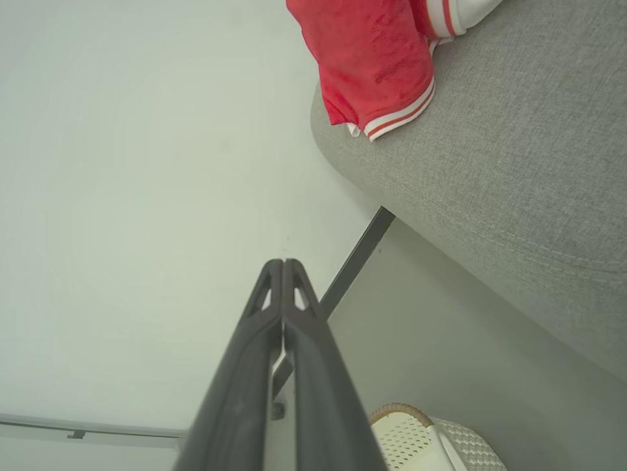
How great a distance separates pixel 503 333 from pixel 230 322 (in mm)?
570

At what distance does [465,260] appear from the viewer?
249 millimetres

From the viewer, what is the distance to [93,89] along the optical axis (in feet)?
1.587

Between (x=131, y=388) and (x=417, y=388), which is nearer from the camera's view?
(x=417, y=388)

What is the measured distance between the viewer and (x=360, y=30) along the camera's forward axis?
0.216m

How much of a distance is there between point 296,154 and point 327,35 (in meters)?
0.393

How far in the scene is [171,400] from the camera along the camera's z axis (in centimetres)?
82.9

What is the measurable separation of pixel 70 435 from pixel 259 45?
3.296ft

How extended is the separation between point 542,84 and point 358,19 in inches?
4.46

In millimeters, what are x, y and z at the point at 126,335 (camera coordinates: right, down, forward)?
(-429, 229, 699)

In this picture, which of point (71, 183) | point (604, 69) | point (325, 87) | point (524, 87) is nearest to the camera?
point (604, 69)

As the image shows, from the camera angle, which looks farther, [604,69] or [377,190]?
[377,190]

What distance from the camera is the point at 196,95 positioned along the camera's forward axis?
1.751ft

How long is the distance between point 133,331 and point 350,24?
74.1 cm

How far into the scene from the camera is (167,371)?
78.2 cm

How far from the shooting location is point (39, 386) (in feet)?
2.264

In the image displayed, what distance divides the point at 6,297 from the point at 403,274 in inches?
31.63

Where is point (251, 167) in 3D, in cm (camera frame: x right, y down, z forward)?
(-11.7, -12.7, 61.4)

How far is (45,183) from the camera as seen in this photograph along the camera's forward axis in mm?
517

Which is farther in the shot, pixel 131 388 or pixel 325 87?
pixel 131 388

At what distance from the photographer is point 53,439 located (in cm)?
71.6

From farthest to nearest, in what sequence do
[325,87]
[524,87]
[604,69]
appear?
1. [325,87]
2. [524,87]
3. [604,69]

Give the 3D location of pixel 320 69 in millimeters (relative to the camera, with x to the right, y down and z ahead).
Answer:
(6, -157, 316)
